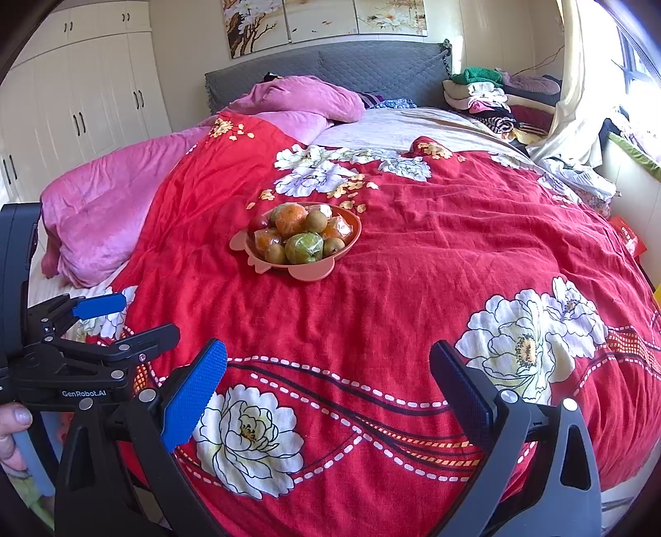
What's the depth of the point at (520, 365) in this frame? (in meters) 0.140 m
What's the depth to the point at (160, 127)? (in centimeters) 200.3 cm
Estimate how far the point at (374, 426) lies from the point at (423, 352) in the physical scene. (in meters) 0.067 m
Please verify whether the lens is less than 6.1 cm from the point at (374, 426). nope
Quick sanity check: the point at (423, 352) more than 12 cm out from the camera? yep
